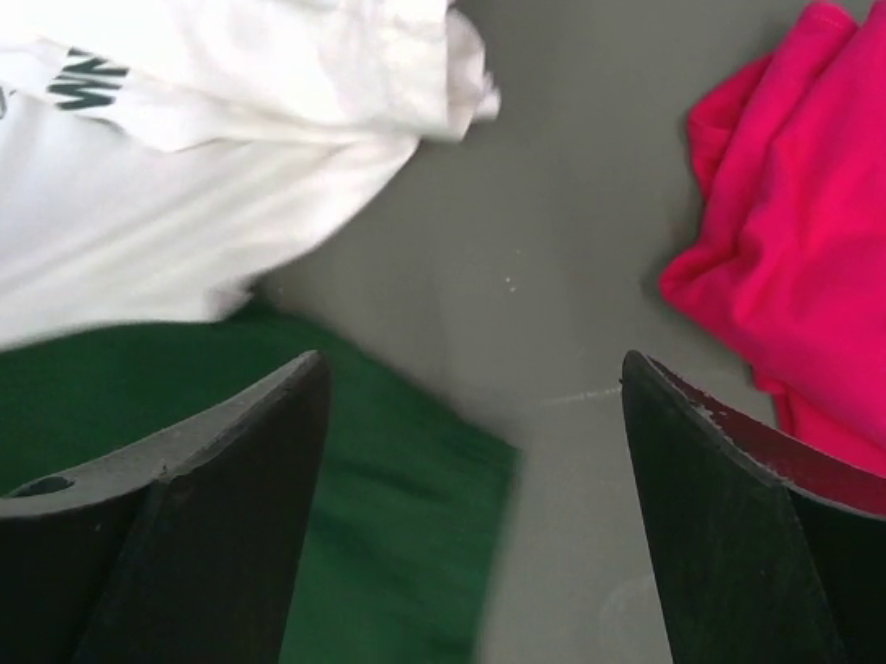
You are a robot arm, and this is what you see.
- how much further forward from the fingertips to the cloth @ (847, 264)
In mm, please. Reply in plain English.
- Around 97 mm to go.
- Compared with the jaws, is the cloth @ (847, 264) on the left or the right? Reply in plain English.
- Going by the photo, right.
